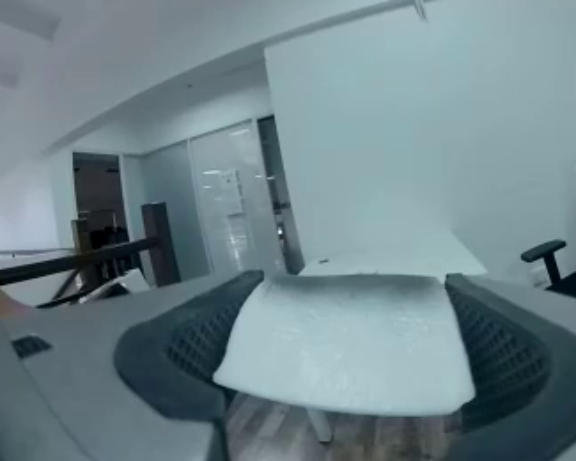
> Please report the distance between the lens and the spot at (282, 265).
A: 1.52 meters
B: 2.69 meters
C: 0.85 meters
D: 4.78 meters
D
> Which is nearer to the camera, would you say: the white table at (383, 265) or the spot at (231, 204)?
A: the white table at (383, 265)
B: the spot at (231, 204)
A
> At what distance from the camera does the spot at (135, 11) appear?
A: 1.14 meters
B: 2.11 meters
B
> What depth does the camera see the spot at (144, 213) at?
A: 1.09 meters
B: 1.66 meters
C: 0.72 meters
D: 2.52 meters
D
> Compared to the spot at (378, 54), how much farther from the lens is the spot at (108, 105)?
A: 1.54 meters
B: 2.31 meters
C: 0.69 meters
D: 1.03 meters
D
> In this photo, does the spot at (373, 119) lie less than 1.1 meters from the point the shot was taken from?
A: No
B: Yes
A
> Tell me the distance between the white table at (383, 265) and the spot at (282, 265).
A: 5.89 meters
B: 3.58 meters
B
